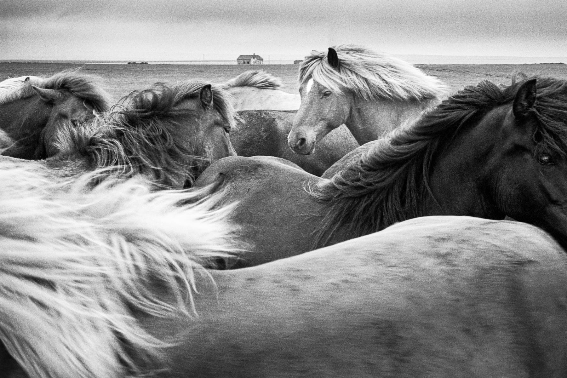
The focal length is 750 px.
breadth of the white horse located at x=358, y=95 ... 0.57 m
closer to viewer the white horse located at x=358, y=95 vs the horse located at x=147, y=136 ... The horse
breadth of the horse located at x=147, y=136 ... 0.46 m
